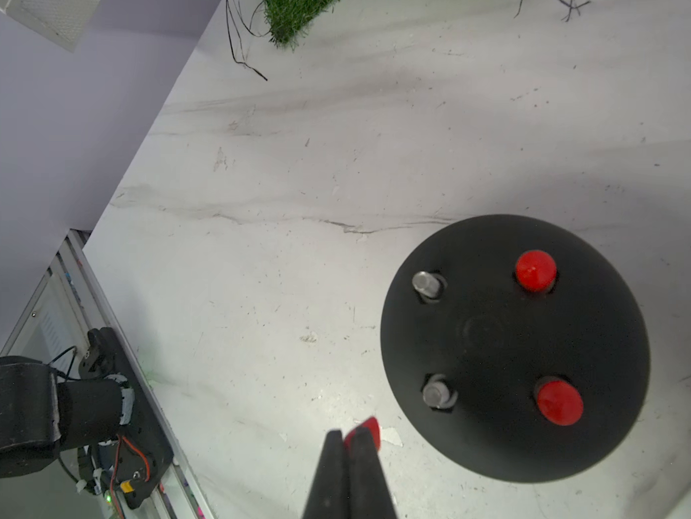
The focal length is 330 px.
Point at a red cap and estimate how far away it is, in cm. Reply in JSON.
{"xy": [534, 265], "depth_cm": 11.5}
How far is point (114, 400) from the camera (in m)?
0.36
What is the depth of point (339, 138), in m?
0.33
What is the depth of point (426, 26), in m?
0.30
